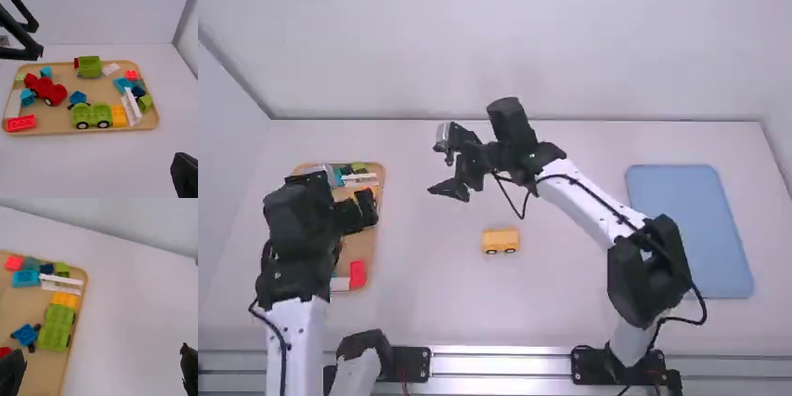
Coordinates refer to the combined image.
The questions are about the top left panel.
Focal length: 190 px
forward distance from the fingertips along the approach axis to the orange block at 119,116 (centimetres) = 30.6
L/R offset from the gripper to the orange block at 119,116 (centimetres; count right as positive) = 8.4
